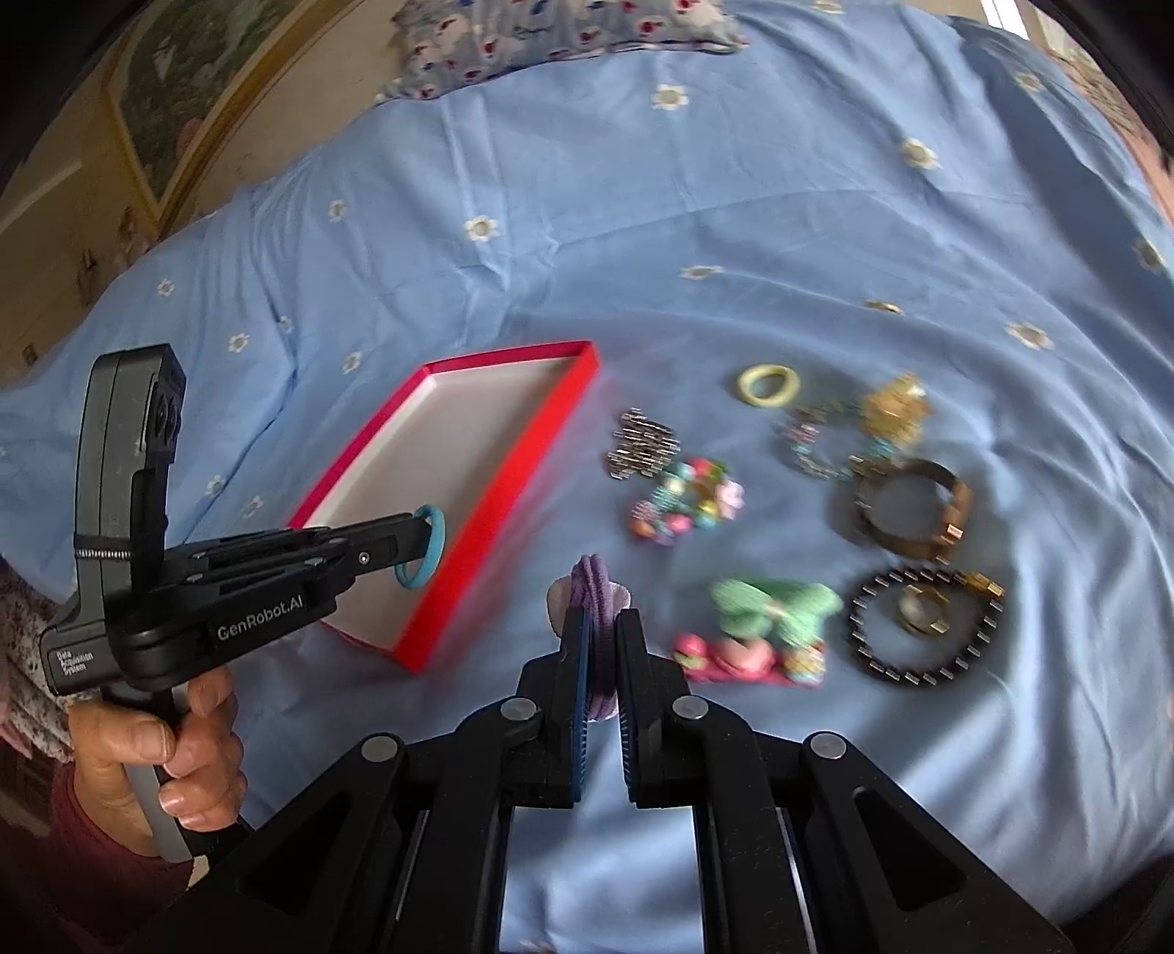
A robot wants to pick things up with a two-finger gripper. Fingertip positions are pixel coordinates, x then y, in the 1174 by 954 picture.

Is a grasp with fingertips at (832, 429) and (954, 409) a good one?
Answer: Yes

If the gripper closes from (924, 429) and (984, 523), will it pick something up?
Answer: No

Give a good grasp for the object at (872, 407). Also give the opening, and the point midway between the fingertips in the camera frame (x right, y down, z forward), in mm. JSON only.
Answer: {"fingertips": [[847, 408], [945, 426]], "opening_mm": 59, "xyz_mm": [166, -48, 207]}

